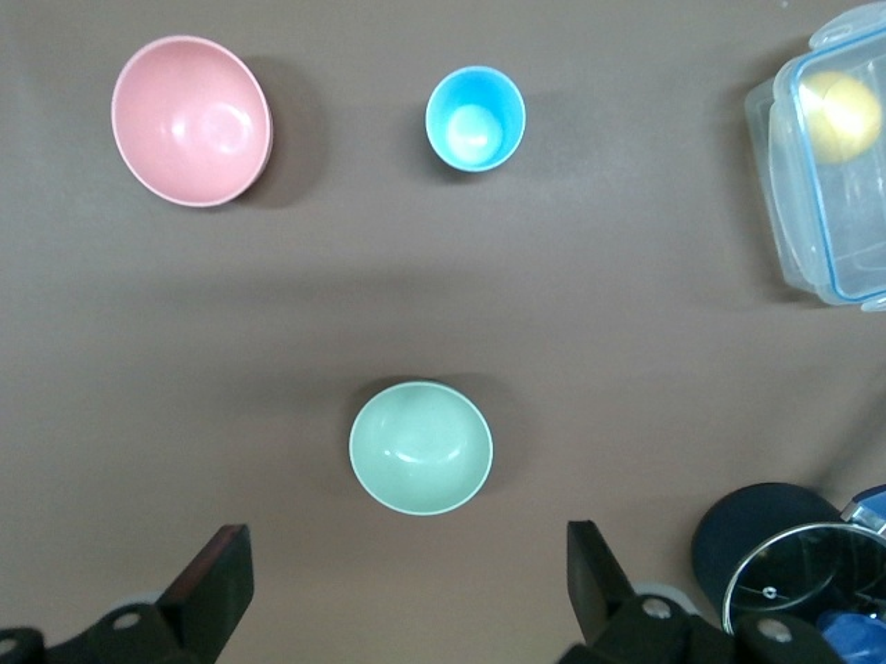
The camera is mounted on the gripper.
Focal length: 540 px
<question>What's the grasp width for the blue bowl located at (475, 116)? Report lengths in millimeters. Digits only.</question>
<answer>83</answer>
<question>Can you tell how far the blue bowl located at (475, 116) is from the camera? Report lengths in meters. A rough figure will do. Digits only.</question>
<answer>0.48</answer>
